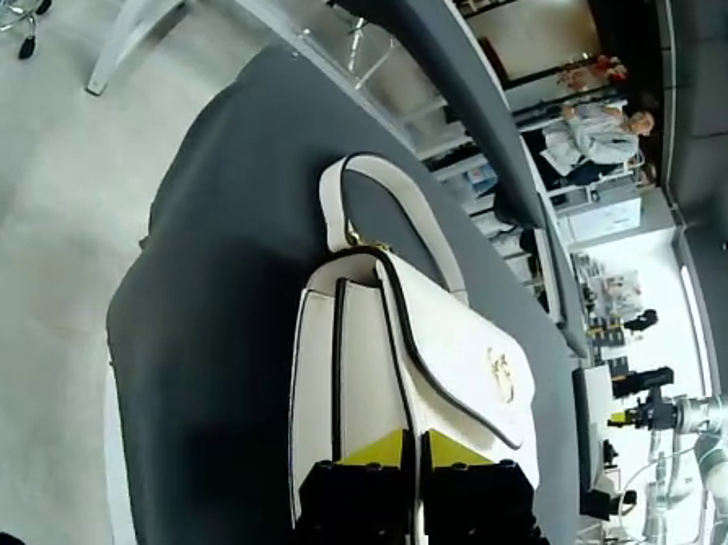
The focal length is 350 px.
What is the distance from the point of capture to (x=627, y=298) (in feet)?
14.416

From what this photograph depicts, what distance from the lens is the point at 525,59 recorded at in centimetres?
400.9

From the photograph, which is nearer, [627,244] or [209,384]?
[209,384]

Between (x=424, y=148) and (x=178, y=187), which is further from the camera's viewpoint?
(x=424, y=148)

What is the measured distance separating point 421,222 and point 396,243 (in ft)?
0.128

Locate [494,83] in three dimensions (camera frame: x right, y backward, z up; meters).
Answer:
(0.559, -1.343, 0.894)

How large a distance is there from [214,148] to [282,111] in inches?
2.29

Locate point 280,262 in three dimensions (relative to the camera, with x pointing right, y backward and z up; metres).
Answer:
(-0.040, -0.165, 0.005)

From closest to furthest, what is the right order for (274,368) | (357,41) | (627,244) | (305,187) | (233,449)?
(233,449), (274,368), (305,187), (357,41), (627,244)

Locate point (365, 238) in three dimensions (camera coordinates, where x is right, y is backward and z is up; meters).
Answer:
(0.001, -0.219, 0.022)

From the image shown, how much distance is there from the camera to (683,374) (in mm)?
3363

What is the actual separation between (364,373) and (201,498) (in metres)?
0.081

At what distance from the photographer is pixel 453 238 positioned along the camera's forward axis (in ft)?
1.157

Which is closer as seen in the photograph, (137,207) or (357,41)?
(137,207)

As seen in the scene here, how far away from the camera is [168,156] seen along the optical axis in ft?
2.917

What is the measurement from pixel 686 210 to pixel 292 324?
606.3 cm

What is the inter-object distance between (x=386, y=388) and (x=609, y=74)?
13.301ft

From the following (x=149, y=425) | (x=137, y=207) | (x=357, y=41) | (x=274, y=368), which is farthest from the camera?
(x=357, y=41)

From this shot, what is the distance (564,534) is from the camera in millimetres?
523

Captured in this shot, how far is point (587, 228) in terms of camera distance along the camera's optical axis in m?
4.464

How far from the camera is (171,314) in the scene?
116mm

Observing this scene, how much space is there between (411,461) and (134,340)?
0.104 metres

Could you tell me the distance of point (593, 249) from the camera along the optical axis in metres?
4.902
